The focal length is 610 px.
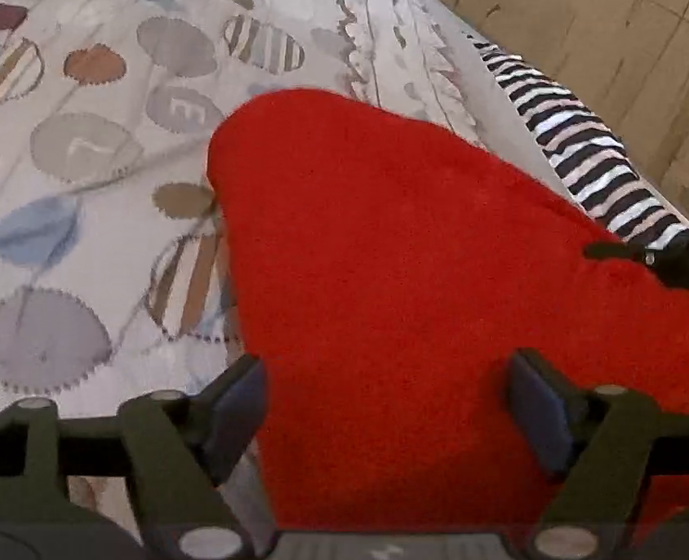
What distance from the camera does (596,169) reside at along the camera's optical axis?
63.1 cm

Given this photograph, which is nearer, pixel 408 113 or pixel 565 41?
pixel 408 113

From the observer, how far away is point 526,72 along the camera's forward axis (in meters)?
0.77

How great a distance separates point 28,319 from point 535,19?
3.710ft

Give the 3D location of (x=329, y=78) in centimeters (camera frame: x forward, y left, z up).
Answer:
(50.1, 1.4, 17.2)

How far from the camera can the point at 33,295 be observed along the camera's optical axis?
9.73 inches

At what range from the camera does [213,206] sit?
1.087ft

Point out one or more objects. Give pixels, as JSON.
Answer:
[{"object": "red fleece garment", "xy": [448, 276]}]

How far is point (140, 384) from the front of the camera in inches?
9.45

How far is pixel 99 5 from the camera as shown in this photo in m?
0.42

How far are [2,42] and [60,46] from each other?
46 mm

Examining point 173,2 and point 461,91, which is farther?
point 461,91

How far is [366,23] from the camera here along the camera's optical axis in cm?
58.1

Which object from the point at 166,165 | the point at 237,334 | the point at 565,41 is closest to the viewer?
the point at 237,334

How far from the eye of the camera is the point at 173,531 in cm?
6.5

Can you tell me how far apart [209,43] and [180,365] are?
30.5 centimetres

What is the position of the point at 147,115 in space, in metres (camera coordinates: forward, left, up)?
(0.367, 0.128, 0.103)
